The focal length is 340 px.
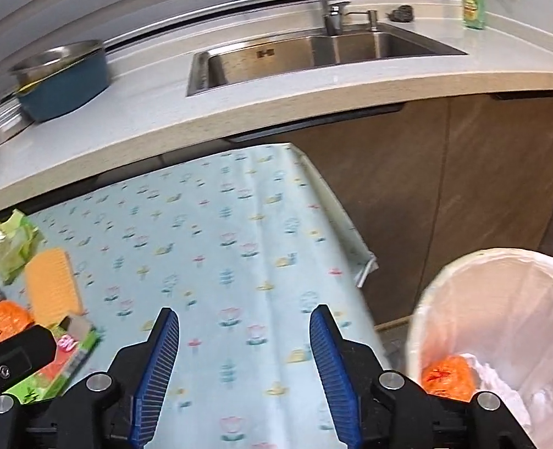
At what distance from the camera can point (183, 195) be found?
0.43 metres

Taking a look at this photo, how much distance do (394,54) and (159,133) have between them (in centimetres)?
68.9

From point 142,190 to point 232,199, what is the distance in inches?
6.08

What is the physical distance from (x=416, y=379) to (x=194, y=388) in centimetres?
17.0

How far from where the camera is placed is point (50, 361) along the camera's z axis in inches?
4.71

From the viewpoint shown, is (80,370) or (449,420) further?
(80,370)

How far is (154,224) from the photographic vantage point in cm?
39.7

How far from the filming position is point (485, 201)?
70.2 centimetres

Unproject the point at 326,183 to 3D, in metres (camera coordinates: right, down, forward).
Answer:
(0.089, -0.072, 0.593)

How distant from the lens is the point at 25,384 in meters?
0.22

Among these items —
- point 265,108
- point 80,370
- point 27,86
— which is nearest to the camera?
point 80,370

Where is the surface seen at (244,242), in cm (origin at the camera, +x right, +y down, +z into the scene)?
(-3.2, 1.8, 34.5)

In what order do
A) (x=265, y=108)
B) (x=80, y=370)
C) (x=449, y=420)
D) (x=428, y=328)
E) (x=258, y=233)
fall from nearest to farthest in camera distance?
(x=449, y=420), (x=80, y=370), (x=428, y=328), (x=258, y=233), (x=265, y=108)

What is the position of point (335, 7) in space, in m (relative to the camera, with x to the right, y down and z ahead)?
(0.175, -0.592, 0.792)

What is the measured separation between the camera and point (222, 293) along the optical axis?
0.979 ft

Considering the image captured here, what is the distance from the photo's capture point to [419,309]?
10.73 inches

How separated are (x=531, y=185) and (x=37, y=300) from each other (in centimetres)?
102.8

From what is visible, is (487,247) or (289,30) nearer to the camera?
(487,247)

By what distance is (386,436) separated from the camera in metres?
0.06

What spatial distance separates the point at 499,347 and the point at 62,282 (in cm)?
55.4

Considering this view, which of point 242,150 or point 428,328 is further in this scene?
point 242,150

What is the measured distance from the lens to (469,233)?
2.504ft

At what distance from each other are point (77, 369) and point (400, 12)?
113.2 cm
